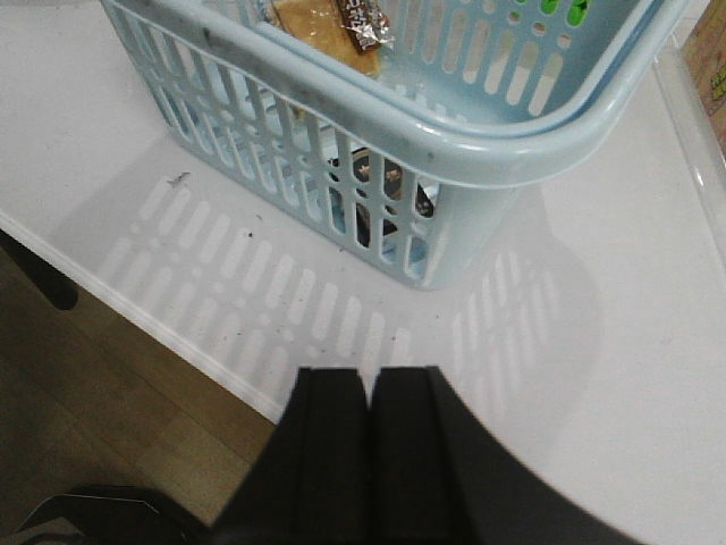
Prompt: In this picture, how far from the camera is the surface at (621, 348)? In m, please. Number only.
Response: 0.368

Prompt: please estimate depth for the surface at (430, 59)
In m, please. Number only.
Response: 0.445

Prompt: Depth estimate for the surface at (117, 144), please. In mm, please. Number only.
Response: 435

